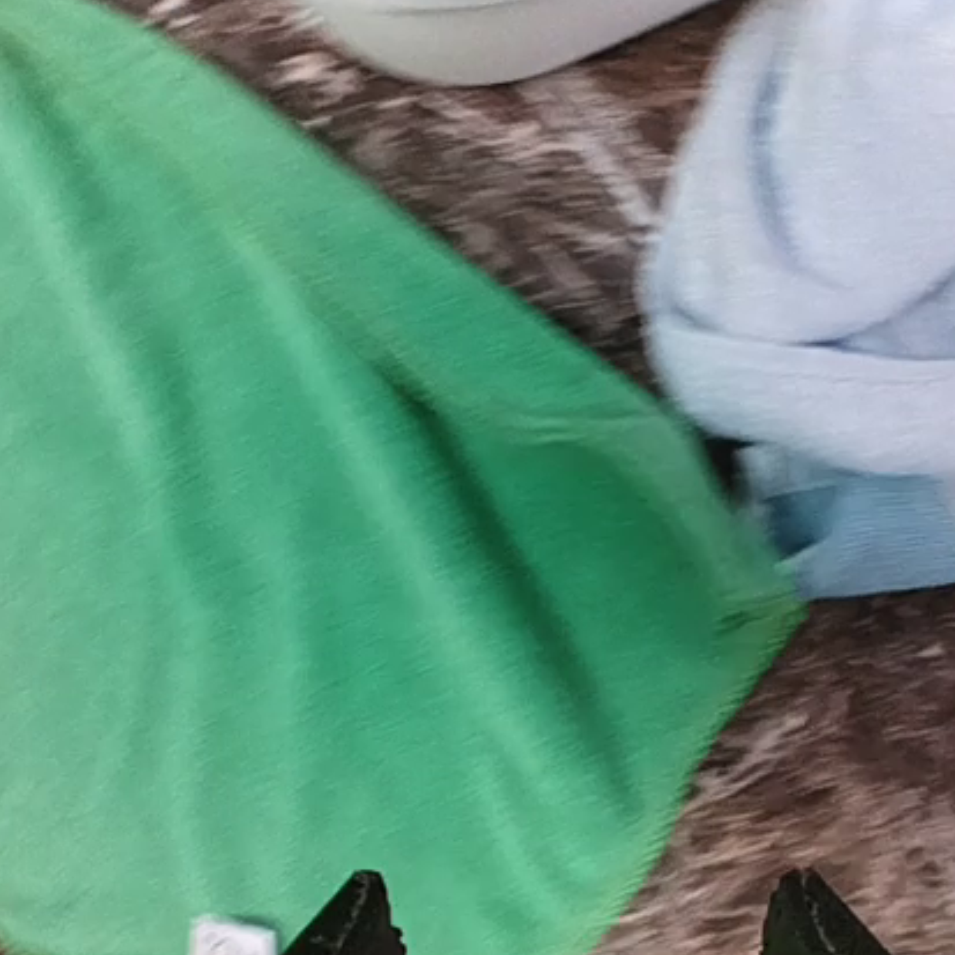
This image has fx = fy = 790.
Would it be wrong to say the white label located at (234, 953) is in the left half of the picture?
=> no
Compared with the right side of the image, does the left side show less or more of the white label located at (234, 953)?
=> more
